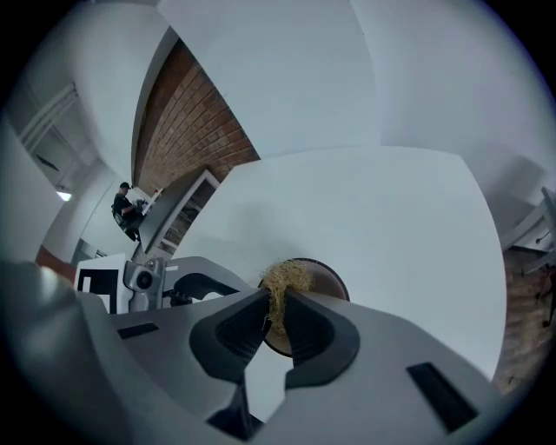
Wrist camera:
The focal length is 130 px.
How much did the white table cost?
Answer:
Can't tell from the photo
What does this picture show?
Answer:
A fisheye view from a gripper holding a clump of stringy, yellowish-brown material over a round container on a white table, with a brick wall and a person in the background.
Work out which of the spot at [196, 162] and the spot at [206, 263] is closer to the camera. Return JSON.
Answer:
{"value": "spot at [206, 263]"}
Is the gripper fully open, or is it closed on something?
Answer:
Closed on something
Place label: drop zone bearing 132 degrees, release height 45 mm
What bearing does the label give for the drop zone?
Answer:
132 degrees
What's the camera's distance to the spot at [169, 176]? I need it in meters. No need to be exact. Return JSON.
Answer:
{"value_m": 1.38}
